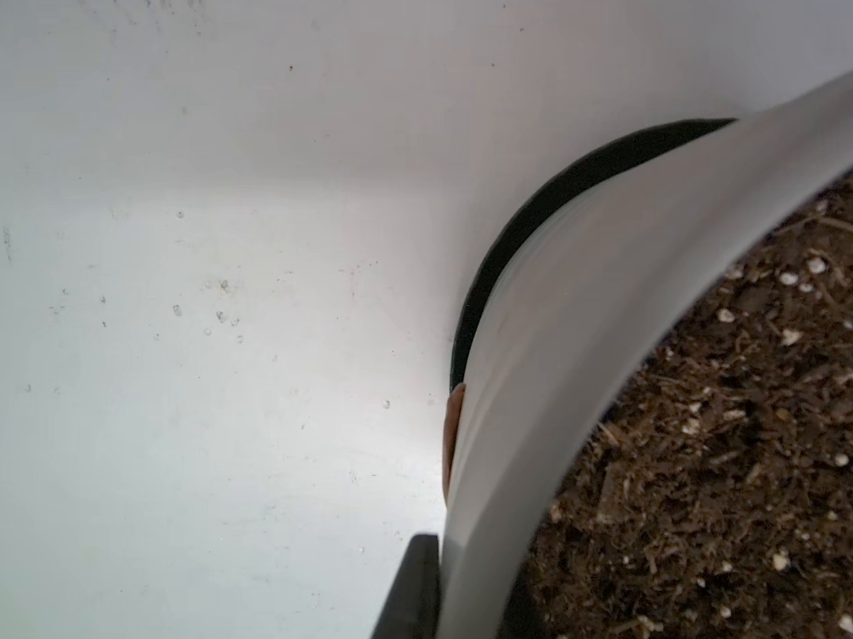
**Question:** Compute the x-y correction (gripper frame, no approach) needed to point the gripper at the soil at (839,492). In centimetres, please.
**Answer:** right 12 cm, down 3 cm

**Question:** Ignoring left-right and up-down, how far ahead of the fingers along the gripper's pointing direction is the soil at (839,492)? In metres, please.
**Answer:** approximately 0.04 m

